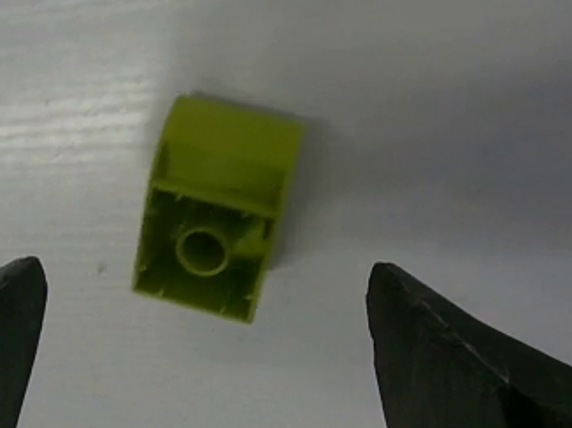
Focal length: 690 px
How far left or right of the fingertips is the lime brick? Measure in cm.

right by 0.3 cm

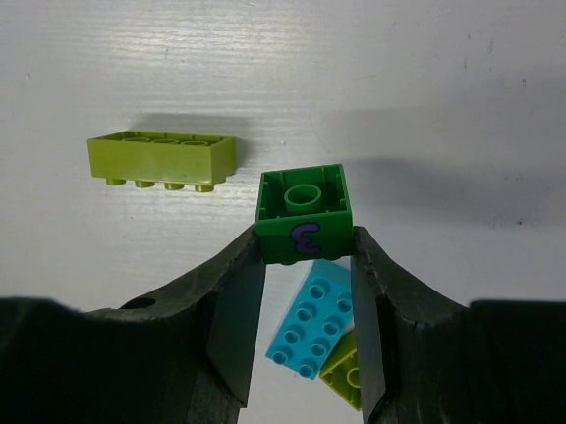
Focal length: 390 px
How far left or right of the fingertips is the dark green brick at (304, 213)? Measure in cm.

left by 0.1 cm

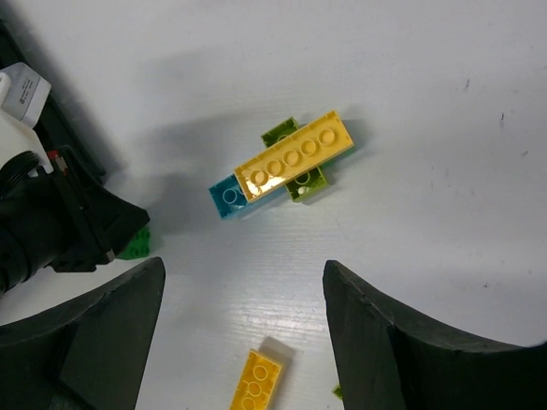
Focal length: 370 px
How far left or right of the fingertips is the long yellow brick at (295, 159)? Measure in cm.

right by 3.6 cm

